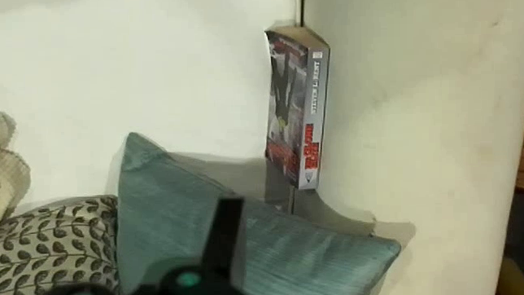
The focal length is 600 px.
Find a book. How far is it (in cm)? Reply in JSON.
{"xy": [298, 105], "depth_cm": 69.1}
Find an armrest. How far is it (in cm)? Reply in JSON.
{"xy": [424, 70], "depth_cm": 57.8}
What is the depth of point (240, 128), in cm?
77.6
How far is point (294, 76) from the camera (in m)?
0.69
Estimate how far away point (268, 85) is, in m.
0.76
